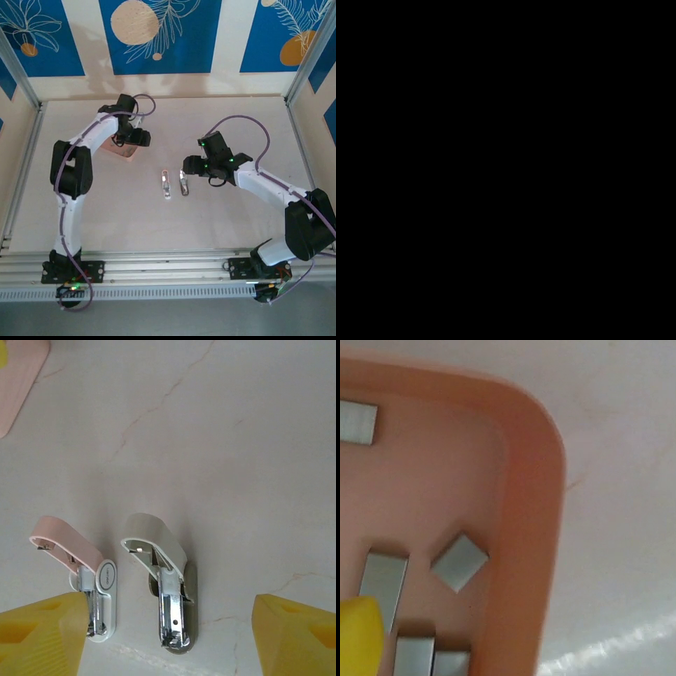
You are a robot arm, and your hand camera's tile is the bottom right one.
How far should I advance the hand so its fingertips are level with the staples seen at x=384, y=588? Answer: approximately 3.3 cm
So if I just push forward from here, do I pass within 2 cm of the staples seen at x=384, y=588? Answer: nope
